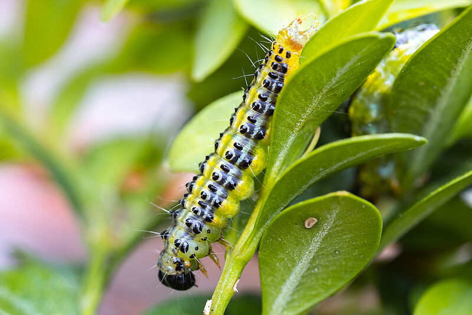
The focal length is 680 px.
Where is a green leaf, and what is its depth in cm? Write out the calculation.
Location: (330, 166)
Edge pixels: (260, 211), (420, 137)
Span in the image = √((420 - 260)² + (211 - 137)²) = 176 px
Real span ≈ 1.8 cm
Distance from the camera = focal length · real span / span in the image = 680 · 1.8 / 176 = 7.0 cm
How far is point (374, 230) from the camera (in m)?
0.069
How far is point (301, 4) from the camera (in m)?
0.087
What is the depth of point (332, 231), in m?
0.071
